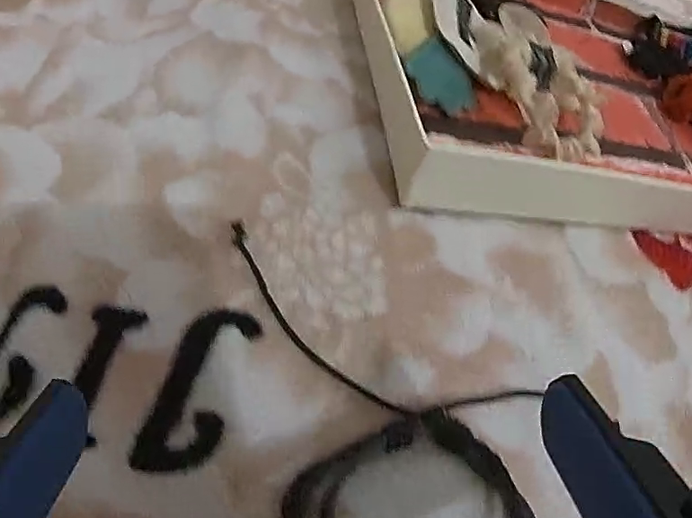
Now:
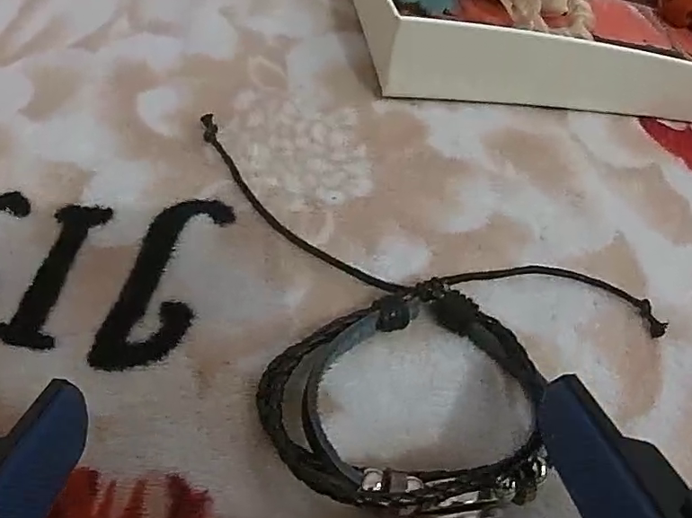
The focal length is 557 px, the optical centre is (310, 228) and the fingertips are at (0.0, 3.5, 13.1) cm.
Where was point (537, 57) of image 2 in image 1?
[547, 183]
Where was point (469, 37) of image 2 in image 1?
[489, 165]
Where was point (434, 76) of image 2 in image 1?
[451, 195]
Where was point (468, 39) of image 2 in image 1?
[487, 167]
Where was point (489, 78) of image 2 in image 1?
[500, 198]
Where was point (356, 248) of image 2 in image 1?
[368, 367]
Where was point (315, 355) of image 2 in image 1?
[331, 472]
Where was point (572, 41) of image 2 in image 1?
[580, 164]
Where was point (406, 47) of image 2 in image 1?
[430, 171]
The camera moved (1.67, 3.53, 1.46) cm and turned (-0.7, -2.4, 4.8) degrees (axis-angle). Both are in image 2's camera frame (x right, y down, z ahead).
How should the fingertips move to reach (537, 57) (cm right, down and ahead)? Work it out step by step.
In image 1: (547, 183)
Lens distortion: too large to triangulate
Depth ≈ 19.1 cm
Right of the camera ≈ 8.6 cm
Down from the camera ≈ -6.5 cm
Offset = (right, down, depth) − fingertips = (8.6, -6.5, 19.1) − (0.0, 3.5, 13.1) = (8.6, -10.0, 6.0) cm
Would the fingertips close on that exact spot? no
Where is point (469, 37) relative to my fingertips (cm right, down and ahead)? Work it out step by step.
In image 1: (489, 165)
Lens distortion: too large to triangulate
Depth ≈ 18.4 cm
Right of the camera ≈ 5.6 cm
Down from the camera ≈ -6.8 cm
Offset = (right, down, depth) − fingertips = (5.6, -6.8, 18.4) − (0.0, 3.5, 13.1) = (5.6, -10.3, 5.3) cm
Would the fingertips close on that exact spot? no
